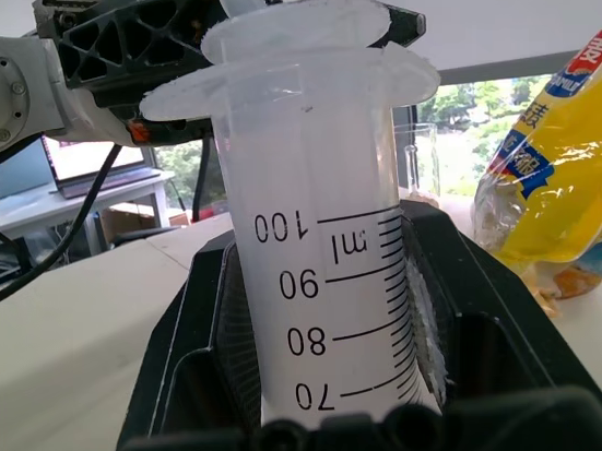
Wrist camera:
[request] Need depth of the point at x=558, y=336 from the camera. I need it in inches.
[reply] about 2.5 inches
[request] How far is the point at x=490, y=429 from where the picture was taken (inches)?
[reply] about 2.2 inches
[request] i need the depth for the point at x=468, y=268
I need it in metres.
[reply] about 0.069 metres
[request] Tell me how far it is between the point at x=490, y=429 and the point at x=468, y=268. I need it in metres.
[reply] about 0.023 metres
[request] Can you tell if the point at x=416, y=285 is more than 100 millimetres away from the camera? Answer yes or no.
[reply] no
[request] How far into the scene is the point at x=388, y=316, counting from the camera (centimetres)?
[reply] about 7.9 centimetres
